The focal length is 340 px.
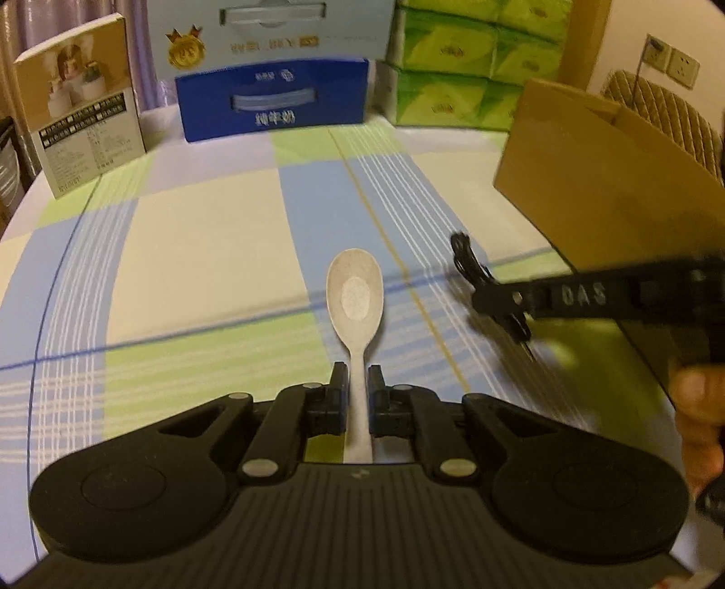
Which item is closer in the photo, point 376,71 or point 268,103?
point 268,103

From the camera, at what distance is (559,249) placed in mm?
271

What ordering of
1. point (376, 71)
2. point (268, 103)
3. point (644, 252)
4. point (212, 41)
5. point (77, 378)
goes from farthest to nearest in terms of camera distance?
point (376, 71), point (268, 103), point (212, 41), point (644, 252), point (77, 378)

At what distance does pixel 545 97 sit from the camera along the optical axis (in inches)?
8.88

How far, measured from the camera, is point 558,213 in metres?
0.261

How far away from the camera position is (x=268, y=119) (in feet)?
1.169

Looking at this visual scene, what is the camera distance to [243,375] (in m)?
0.180

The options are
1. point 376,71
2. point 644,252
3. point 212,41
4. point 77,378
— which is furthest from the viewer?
point 376,71

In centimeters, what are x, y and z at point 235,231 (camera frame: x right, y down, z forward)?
(-9.8, -4.6, 25.4)

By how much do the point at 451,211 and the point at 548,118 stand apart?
12.7 centimetres

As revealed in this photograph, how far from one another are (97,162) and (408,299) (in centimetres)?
37.4

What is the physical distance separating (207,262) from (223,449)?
0.624ft

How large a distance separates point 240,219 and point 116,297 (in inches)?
4.71

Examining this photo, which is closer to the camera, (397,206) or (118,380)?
(118,380)

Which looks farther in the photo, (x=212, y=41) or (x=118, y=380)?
(x=212, y=41)

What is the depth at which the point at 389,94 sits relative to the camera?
387mm

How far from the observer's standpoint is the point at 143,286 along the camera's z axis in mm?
211

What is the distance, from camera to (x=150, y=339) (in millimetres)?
185

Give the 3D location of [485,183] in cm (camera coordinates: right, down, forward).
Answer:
(13.7, -11.5, 33.7)

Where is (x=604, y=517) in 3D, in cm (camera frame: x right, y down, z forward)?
(4.2, 4.0, 3.6)

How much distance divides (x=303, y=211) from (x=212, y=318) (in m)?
0.121

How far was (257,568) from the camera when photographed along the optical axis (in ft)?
0.113

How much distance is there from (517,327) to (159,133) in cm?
46.7
